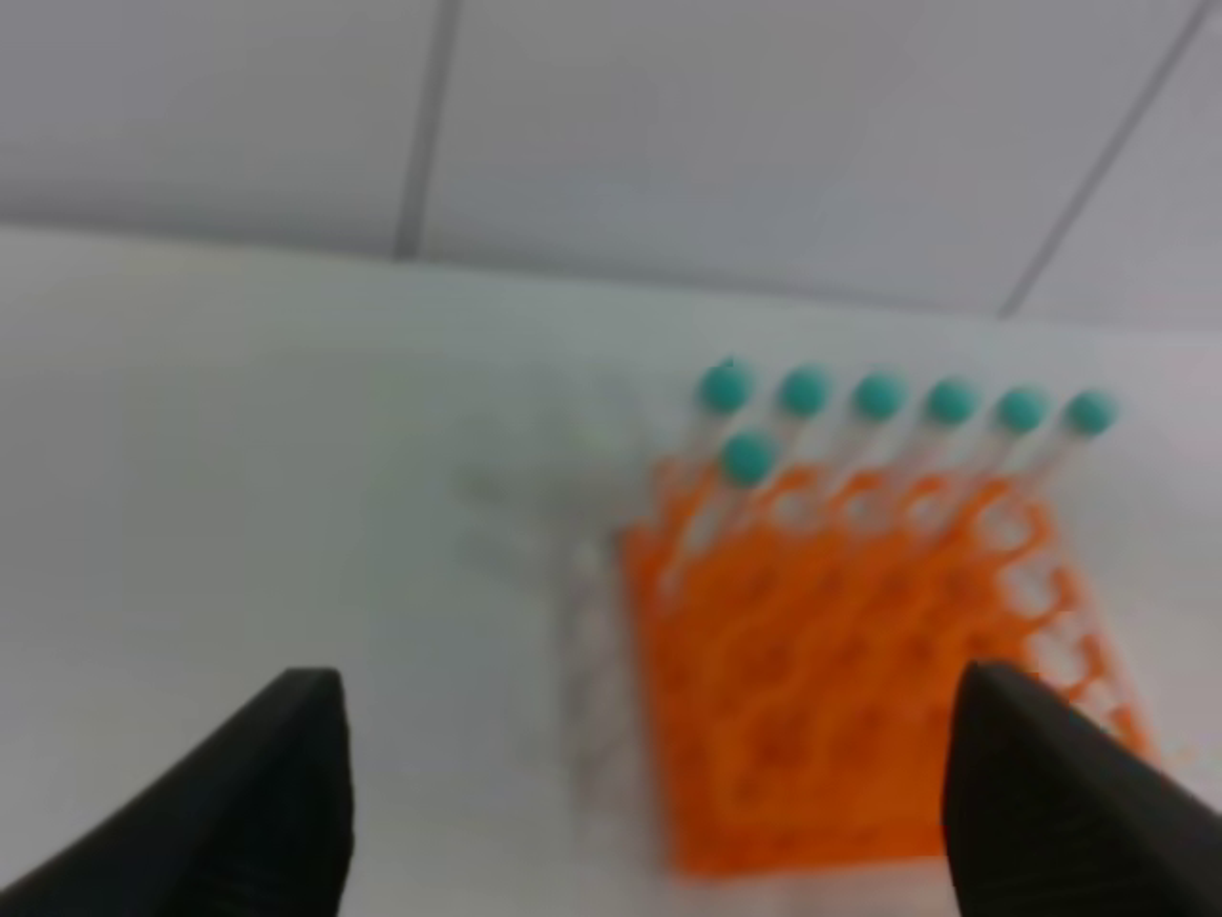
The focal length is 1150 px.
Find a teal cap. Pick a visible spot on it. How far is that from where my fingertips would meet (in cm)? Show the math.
Where the fingertips would meet: at (652, 747), depth ≈ 12.4 cm
Teal cap: at (749, 453), depth ≈ 45.1 cm
Forward = object depth − fingertip depth = 45.1 − 12.4 = 32.7 cm
Right of the fingertips ≈ 4.7 cm
Down from the fingertips ≈ -3.5 cm
Distance = √(forward² + right² + down²) = √(32.7² + 4.7² + (-3.5)²) = 33.2 cm
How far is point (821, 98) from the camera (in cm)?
58.2
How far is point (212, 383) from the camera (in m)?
0.506
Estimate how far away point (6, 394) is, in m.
0.471
